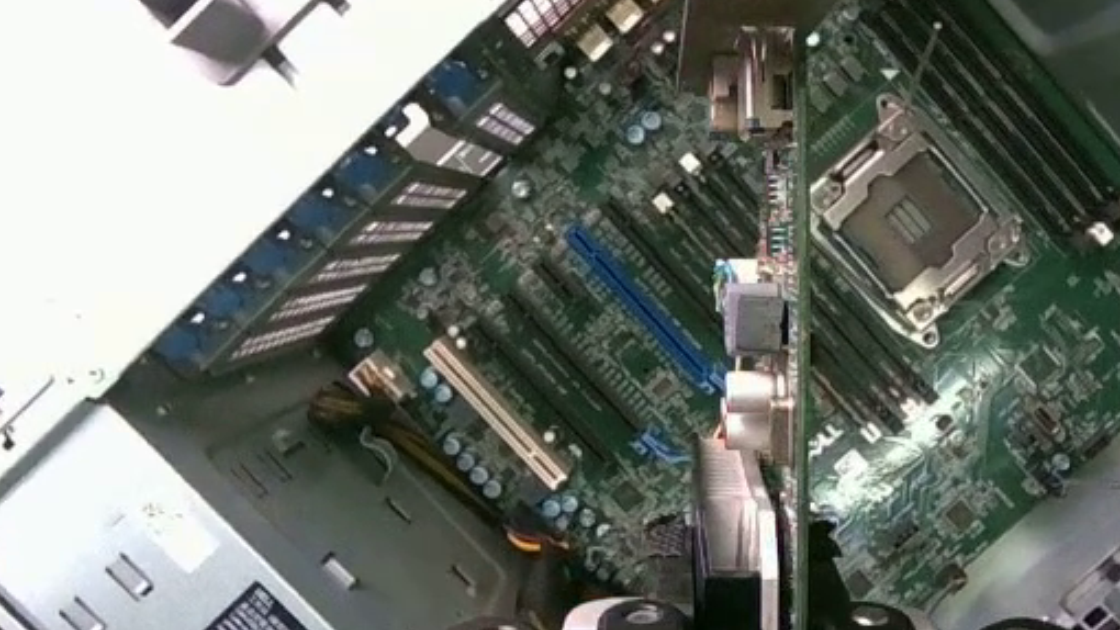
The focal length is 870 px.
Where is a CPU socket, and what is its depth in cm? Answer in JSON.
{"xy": [908, 214], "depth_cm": 39.3}
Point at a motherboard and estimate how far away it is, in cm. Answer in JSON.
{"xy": [991, 334], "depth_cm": 40.0}
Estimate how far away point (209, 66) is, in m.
0.401
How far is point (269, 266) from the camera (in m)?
0.279
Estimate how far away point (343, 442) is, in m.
0.352
